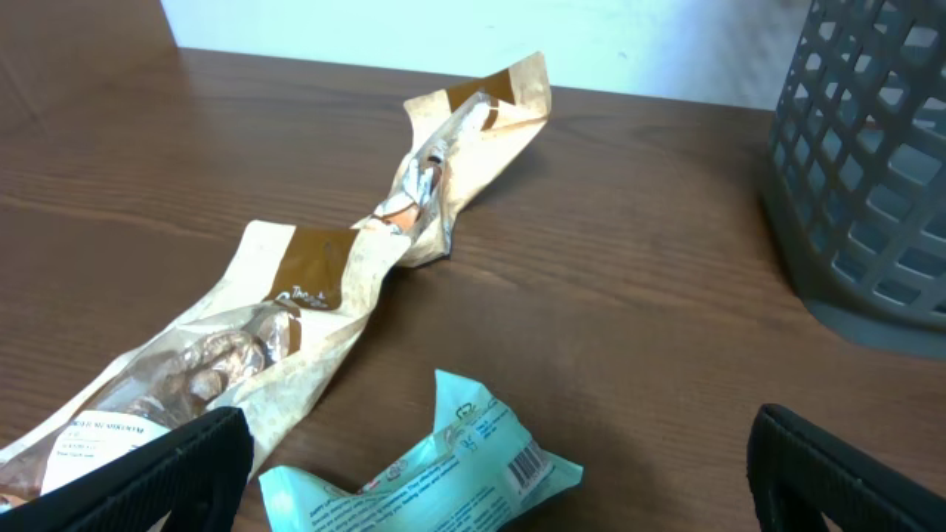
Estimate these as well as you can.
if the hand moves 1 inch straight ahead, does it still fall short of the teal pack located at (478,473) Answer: Yes
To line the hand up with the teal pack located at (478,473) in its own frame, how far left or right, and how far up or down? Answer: 0.2 cm right and 8.5 cm down
